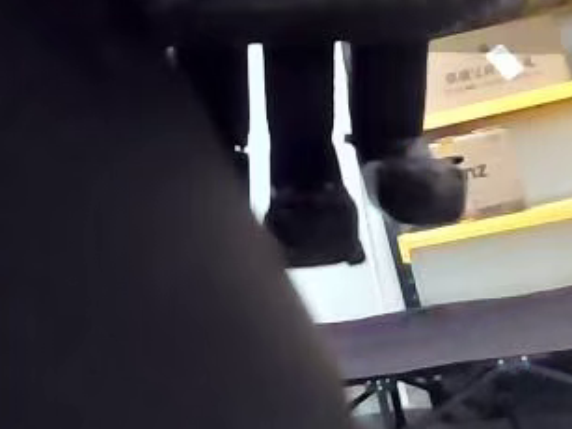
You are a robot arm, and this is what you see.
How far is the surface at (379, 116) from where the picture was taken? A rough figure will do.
11 cm

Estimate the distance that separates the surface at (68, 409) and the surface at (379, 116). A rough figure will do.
8 cm

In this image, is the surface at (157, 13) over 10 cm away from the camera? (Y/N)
N

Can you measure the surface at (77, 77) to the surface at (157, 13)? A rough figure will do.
2 cm

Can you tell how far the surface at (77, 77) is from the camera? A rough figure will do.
5 cm

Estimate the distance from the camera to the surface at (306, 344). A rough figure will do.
6 cm

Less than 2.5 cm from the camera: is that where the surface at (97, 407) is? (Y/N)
N

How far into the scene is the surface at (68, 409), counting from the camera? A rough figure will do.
4 cm

